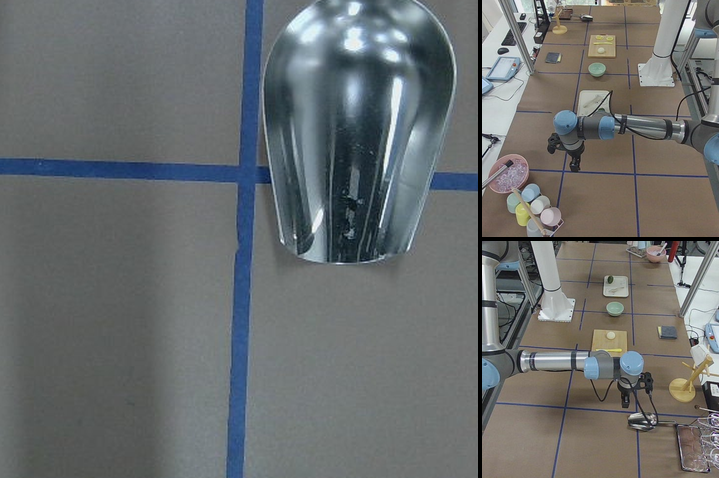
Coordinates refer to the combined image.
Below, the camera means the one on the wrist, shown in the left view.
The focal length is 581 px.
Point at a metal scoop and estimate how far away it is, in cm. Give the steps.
Pixel: (358, 132)
Endpoints: (264, 78), (456, 78)
Span in the image = 456 - 264 = 192 px
Physical span: about 9.4 cm
Distance from the camera = focal length * physical span / span in the image = 581 * 9.4 / 192 = 28.4 cm
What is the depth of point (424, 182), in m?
0.301
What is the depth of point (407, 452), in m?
0.332
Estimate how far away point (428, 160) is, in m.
0.298
